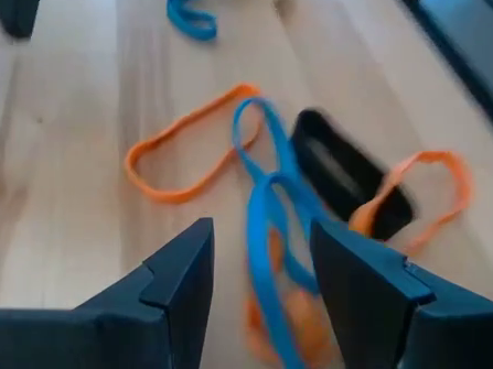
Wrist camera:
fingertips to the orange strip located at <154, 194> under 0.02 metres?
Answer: No
